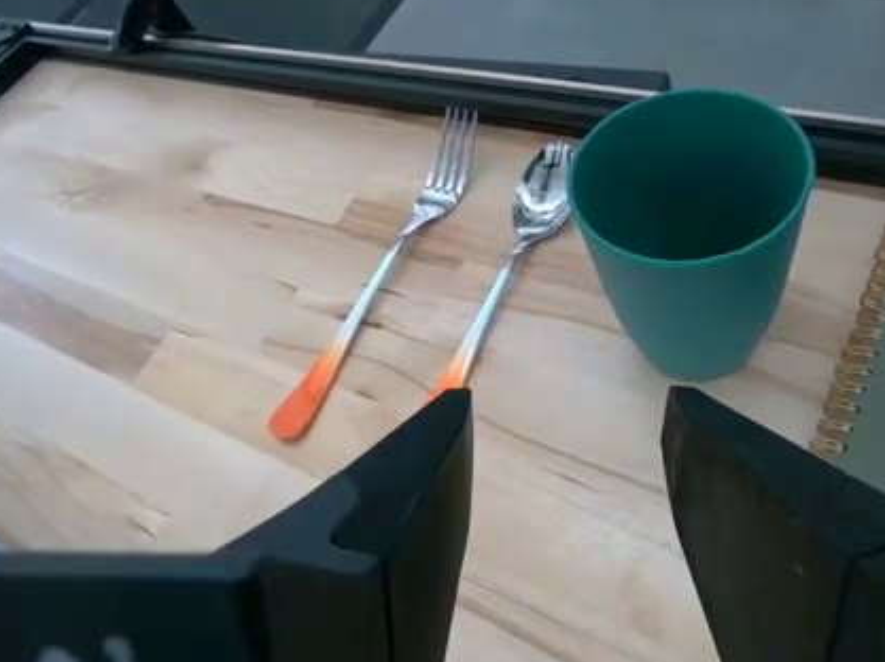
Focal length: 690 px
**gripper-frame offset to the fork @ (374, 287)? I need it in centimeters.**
8.1 centimeters left, then 6.5 centimeters down, then 24.9 centimeters forward

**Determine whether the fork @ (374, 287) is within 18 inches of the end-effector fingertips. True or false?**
true

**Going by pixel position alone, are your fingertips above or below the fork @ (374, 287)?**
below

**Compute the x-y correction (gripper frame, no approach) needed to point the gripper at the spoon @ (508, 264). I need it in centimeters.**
1.0 centimeters left, then 4.9 centimeters down

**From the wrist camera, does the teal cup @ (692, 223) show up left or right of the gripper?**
right

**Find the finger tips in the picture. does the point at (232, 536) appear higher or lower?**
lower

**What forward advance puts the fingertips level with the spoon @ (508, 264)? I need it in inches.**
9.4 inches

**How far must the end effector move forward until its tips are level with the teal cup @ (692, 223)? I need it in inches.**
7.0 inches

